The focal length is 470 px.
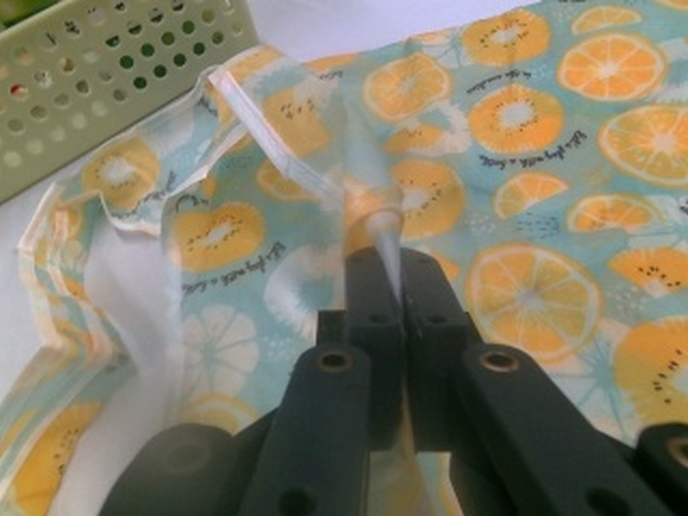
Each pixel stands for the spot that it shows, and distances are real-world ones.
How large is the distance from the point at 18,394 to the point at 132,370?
0.143 feet

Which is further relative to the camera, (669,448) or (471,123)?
(471,123)

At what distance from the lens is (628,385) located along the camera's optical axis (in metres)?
0.15

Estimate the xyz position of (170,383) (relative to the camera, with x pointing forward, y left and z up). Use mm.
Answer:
(191, 71, -52)

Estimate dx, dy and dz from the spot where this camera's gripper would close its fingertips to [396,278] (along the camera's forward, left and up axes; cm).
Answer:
(-1.3, -0.2, 0.4)

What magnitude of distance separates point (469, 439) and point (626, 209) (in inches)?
6.16

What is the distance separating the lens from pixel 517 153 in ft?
0.70

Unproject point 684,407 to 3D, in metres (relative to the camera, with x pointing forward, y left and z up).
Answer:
(0.141, -0.104, -0.046)

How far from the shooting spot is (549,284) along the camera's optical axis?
17.6 cm

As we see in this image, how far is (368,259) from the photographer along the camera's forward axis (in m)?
0.11

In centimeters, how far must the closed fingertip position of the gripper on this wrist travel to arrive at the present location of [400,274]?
1.3

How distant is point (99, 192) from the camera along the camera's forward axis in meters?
0.25

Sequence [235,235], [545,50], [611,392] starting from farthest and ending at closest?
[545,50], [235,235], [611,392]

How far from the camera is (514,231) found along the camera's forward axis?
194 mm

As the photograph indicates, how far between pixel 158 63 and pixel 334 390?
288mm

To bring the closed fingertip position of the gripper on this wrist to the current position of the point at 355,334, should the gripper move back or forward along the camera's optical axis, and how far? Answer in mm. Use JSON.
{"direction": "back", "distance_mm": 32}

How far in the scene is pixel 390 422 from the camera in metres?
0.08

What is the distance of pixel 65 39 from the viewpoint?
25.4 cm

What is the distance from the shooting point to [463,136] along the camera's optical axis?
9.06 inches

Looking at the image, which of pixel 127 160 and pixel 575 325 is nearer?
pixel 575 325

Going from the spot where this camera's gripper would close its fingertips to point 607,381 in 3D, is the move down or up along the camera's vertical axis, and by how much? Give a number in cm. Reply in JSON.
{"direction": "down", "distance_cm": 3.2}

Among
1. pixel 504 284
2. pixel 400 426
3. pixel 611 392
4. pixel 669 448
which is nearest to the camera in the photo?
pixel 669 448

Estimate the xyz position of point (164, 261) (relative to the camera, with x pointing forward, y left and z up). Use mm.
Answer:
(215, 83, -2)

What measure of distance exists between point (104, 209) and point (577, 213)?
0.770ft

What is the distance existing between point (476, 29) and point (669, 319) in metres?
0.19

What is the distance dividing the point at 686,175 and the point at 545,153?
0.180ft

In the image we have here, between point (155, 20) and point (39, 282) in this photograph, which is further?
point (155, 20)
